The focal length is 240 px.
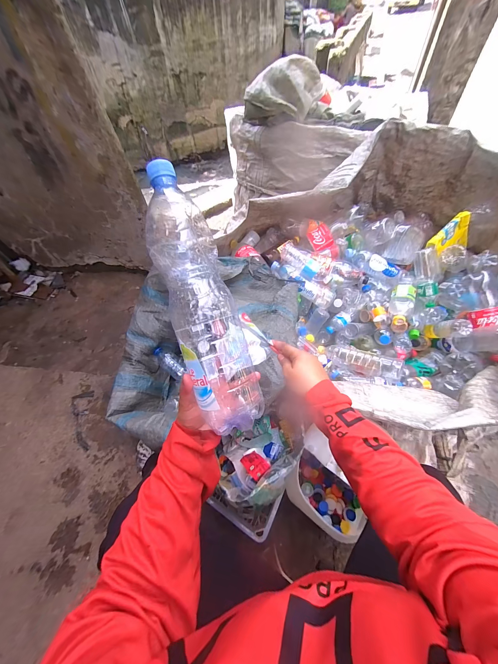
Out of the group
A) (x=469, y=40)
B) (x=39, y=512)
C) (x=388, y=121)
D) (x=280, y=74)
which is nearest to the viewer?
(x=39, y=512)

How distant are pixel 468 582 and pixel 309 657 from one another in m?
0.142

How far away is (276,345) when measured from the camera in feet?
1.433

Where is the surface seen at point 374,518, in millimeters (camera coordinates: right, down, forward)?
(152, 226, 296)

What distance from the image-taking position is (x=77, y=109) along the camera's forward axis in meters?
1.019

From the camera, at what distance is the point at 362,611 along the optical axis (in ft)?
0.688

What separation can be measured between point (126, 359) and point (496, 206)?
1.367 m

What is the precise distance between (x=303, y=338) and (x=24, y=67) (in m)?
1.419

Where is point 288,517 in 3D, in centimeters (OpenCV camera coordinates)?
(13.4, 63.2, 83.0)

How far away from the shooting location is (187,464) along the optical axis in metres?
0.322

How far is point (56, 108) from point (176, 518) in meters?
1.506

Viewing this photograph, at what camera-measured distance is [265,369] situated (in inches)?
22.67

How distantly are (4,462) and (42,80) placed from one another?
135.5cm

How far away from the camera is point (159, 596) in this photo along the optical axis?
256mm

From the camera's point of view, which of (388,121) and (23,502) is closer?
(23,502)

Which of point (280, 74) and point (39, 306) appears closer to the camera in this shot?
point (280, 74)

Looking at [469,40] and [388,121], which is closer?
[388,121]

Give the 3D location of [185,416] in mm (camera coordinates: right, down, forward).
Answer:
(-85, 111, 322)

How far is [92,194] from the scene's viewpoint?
138.3 cm

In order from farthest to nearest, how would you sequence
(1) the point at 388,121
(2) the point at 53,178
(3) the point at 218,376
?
(2) the point at 53,178, (1) the point at 388,121, (3) the point at 218,376

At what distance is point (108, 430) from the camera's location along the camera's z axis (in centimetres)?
82.0

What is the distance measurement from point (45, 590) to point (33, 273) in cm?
191.5

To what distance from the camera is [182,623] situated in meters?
0.260
